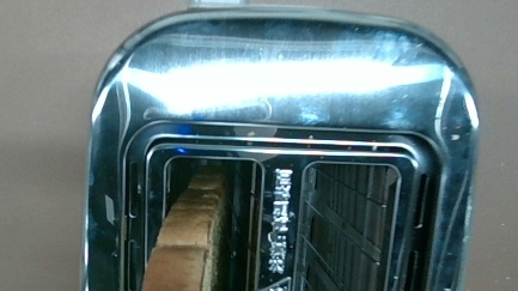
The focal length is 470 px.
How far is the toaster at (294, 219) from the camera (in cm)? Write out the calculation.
True size ≈ 14.9 cm
Edges: (87, 206), (467, 230)
Size in the image = √((467 - 87)² + (230 - 206)²) = 381 px
Distance from the camera = focal length · true size / size in the image = 470 · 14.9 / 381 = 18.4 cm
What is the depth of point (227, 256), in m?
0.201
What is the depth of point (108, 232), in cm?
18.1
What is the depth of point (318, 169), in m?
0.217
